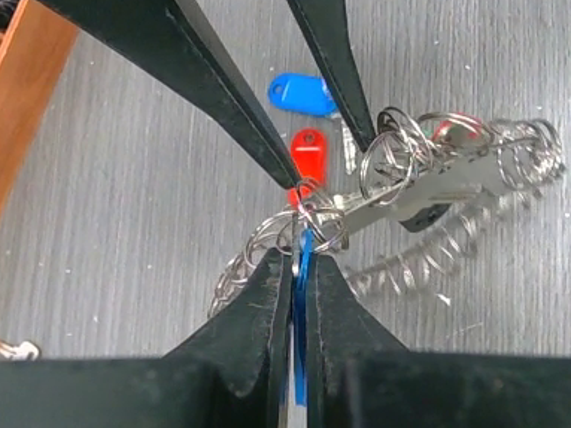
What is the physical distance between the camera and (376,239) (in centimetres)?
31.7

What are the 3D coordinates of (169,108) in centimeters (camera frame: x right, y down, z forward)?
(-7.8, -7.1, 39.4)

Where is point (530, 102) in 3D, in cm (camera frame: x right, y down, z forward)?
(12.5, -5.7, 29.2)

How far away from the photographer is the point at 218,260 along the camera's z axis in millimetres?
360

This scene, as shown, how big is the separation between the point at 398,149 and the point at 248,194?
7.77 inches

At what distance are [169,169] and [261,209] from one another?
76 millimetres

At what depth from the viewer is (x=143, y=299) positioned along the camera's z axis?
380 mm

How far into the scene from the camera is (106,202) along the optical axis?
16.00 inches

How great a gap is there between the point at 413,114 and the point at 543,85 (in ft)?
0.221

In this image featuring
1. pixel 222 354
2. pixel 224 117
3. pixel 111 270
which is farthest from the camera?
pixel 111 270

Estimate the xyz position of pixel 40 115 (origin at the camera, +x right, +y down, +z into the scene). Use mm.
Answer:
(-186, -75, 447)

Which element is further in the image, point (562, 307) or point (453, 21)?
point (453, 21)

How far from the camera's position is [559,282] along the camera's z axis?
10.77 inches

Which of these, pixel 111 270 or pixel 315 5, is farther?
pixel 111 270

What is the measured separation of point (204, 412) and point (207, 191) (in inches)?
13.20

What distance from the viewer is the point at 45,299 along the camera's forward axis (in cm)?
41.8

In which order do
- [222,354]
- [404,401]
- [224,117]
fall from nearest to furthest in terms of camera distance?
[404,401], [222,354], [224,117]

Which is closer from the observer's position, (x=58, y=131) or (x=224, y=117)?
(x=224, y=117)

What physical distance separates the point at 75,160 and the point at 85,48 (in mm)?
86

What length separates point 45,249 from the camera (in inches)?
16.74

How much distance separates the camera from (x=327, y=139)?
0.338 meters

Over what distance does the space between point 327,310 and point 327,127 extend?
249 millimetres

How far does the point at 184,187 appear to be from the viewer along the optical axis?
1.242 ft
